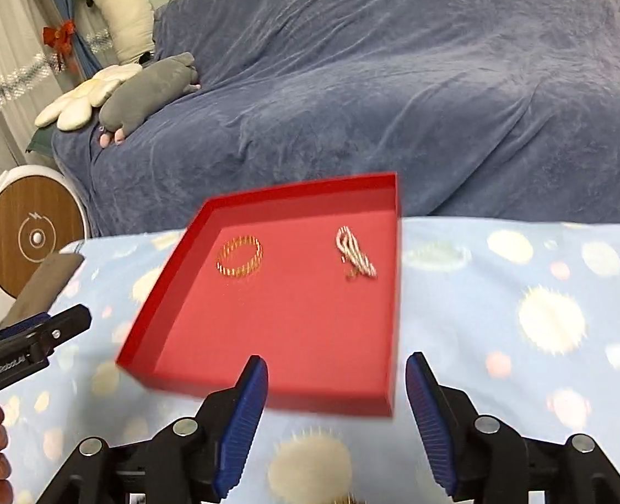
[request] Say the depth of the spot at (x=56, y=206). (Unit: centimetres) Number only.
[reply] 99.8
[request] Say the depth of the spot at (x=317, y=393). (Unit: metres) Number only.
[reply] 0.197
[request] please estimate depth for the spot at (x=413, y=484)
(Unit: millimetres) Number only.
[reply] 177
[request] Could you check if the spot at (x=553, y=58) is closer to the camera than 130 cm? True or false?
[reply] True.
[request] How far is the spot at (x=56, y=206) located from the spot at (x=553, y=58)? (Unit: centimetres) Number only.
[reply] 167.3
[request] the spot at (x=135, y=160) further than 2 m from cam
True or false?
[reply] False.
